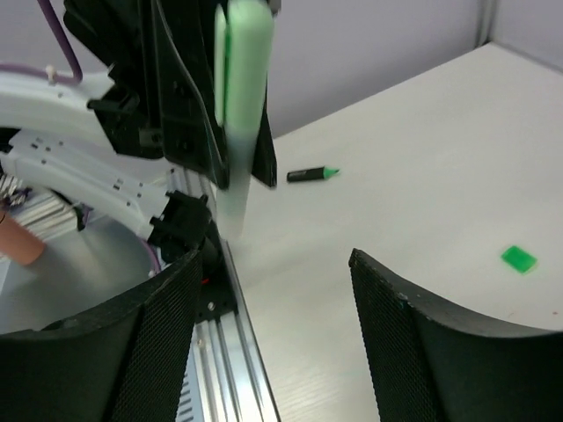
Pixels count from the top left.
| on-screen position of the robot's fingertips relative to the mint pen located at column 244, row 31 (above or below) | Below. |
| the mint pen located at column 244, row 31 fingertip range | 8.8 centimeters. |
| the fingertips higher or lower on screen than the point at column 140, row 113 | Lower. |
